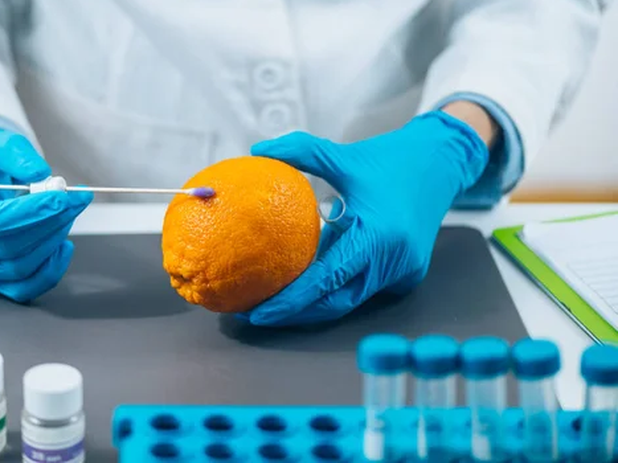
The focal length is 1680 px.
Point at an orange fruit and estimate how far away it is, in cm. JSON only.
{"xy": [240, 233], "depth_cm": 81.7}
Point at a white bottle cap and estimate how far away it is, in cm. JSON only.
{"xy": [53, 392], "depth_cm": 70.9}
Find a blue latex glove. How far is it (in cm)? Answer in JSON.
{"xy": [373, 212], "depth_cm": 89.1}
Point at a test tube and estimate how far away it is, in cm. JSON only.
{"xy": [434, 393], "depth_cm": 67.0}
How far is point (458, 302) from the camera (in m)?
0.913
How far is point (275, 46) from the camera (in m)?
1.090
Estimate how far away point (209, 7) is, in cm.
109.5
